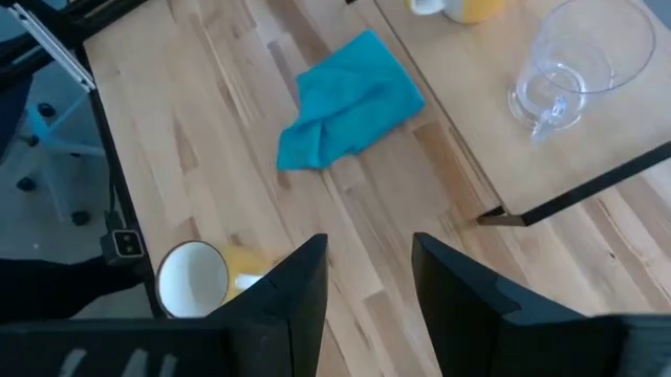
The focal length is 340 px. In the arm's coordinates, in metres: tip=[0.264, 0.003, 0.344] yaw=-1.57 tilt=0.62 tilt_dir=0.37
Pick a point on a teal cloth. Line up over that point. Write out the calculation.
Teal cloth: pixel (360, 95)
Spot straight below the gripper: (417, 259)
Gap right in the picture: about -0.072 m
Gap up in the picture: about 0.230 m
Picture right, in the arm's axes = (cos(yaw), sin(yaw)) = (cos(-1.57), sin(-1.57)) = (0.001, -1.000)
Picture up, in the arm's axes = (-sin(yaw), cos(yaw)) = (1.000, 0.001)
Move = gap right * picture right + gap up * picture up = -0.072 * (0.001, -1.000) + 0.230 * (1.000, 0.001) = (0.230, 0.072) m
Target = tip + move = (0.264, 0.003) + (0.230, 0.072) = (0.494, 0.075) m
Length of the move = sqrt(0.230^2 + 0.072^2) = 0.241 m
Already lined up (within 0.02 m)? 0.241 >= 0.02, so no
